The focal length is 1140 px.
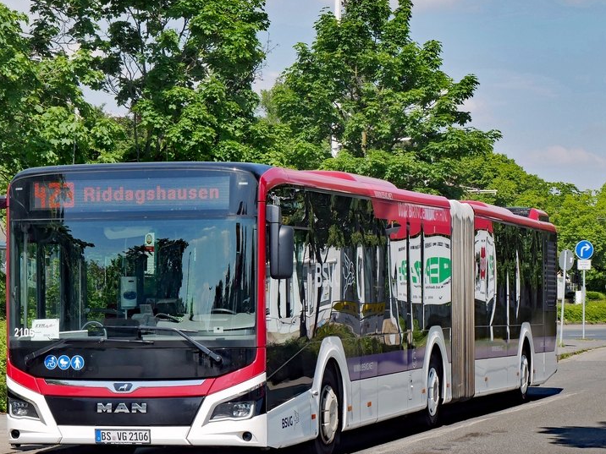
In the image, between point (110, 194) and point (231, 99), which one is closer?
point (110, 194)

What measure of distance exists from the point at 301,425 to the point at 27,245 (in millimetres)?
3131

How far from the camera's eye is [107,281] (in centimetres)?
1038

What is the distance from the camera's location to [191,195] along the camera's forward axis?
10.4m

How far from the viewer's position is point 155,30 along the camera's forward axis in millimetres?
27259

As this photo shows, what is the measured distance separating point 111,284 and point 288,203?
186cm

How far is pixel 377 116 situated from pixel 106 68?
986 cm

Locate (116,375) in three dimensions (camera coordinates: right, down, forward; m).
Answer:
(-1.68, 1.34, 10.27)

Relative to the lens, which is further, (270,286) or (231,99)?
(231,99)

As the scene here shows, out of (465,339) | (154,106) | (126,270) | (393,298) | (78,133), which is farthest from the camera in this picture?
(154,106)

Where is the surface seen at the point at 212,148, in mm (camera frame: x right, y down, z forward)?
(-2071, -1809, 26269)

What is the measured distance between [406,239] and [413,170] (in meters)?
19.3

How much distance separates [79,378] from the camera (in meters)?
10.4

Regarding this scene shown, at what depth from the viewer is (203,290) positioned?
10.2 metres

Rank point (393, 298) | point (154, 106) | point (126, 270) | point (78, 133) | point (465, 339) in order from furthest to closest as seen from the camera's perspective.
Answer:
1. point (154, 106)
2. point (78, 133)
3. point (465, 339)
4. point (393, 298)
5. point (126, 270)

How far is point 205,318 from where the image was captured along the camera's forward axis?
10.2m

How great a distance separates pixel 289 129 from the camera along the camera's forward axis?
98.8 feet

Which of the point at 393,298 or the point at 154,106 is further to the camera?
the point at 154,106

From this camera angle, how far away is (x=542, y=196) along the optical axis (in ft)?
262

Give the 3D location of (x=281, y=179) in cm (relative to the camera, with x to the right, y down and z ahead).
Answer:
(-20, -45, 1076)

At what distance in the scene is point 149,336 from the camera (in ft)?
33.4

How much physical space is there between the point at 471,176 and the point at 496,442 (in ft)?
86.6

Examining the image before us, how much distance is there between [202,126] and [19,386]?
51.5ft
